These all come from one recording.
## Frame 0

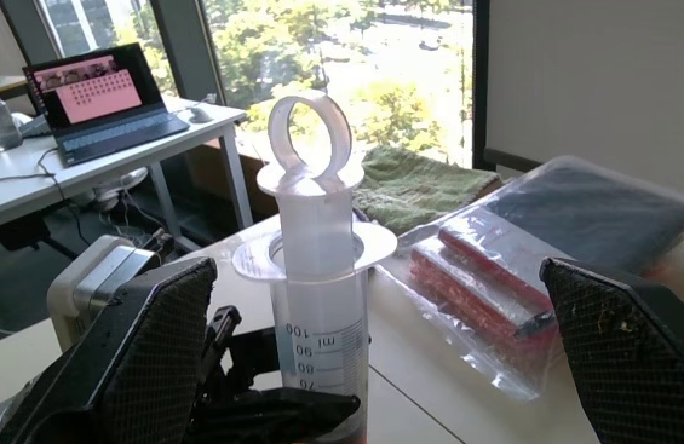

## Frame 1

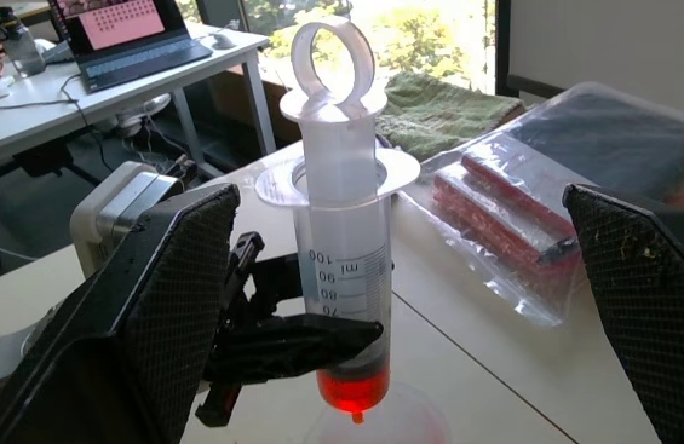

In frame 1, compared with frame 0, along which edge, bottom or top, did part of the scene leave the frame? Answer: Top.
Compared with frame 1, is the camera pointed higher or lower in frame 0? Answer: Higher.
